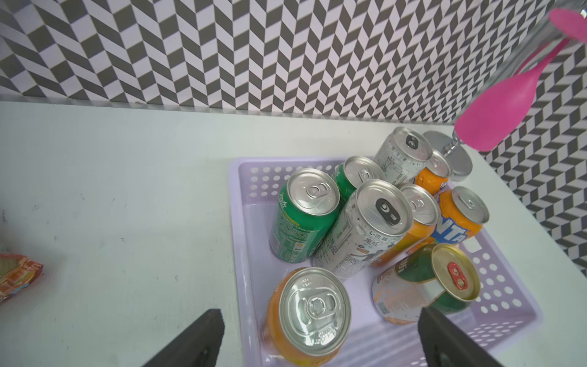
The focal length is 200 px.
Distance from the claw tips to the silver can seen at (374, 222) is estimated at 0.103 meters.
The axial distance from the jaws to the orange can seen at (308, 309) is 0.038 meters.
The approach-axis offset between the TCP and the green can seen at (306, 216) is 0.104 meters.
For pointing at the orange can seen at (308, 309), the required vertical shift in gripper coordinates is down.
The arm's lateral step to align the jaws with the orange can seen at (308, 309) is 0.003 meters left.
